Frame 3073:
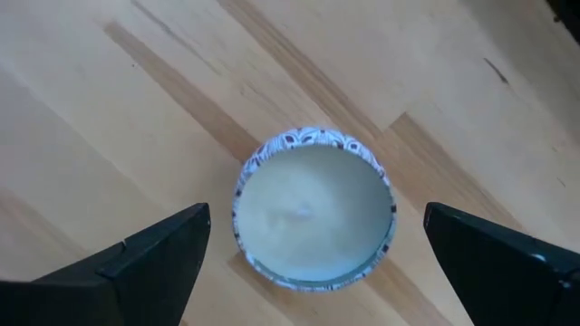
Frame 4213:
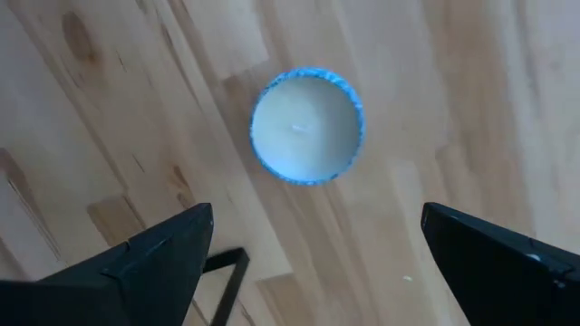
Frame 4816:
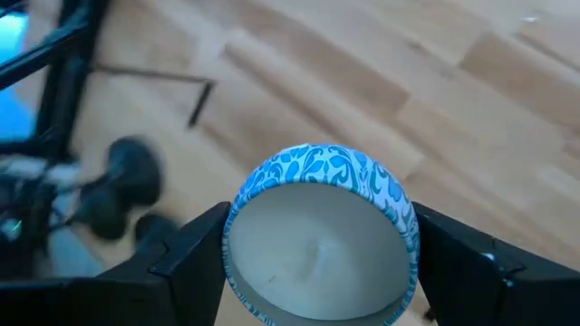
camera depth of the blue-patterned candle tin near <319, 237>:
9 cm.
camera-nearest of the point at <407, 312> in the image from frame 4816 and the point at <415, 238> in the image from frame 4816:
The point at <415, 238> in the image from frame 4816.
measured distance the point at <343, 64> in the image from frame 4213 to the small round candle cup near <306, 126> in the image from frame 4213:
5 cm.
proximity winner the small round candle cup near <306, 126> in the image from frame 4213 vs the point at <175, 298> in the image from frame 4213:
The point at <175, 298> in the image from frame 4213.
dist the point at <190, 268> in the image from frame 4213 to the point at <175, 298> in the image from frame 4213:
1 cm.
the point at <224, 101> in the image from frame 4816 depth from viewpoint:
39 cm.
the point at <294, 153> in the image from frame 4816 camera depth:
9 cm.
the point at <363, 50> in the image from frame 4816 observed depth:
31 cm.
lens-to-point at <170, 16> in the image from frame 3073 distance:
12 cm.
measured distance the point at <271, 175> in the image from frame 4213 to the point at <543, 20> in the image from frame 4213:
18 cm.
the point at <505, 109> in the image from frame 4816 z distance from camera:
27 cm.
